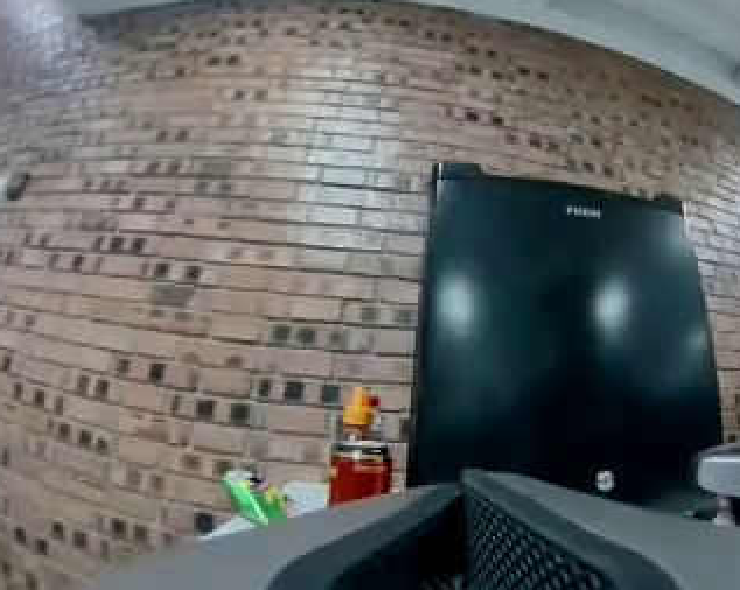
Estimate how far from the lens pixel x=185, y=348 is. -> 77.8cm
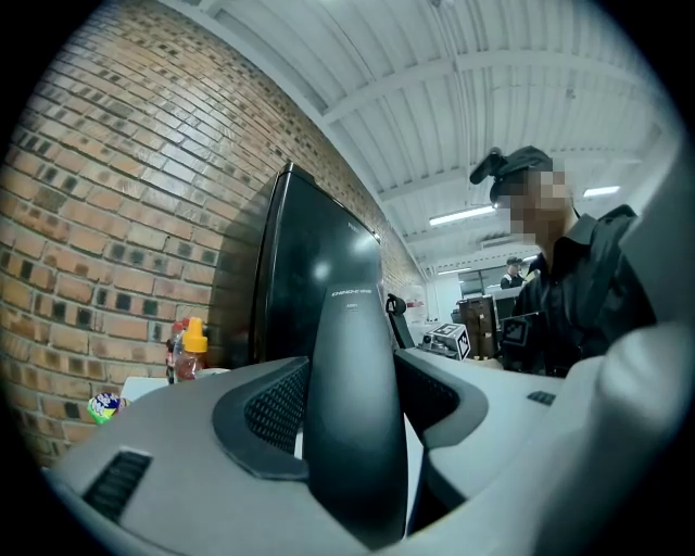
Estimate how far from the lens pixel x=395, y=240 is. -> 271.5cm
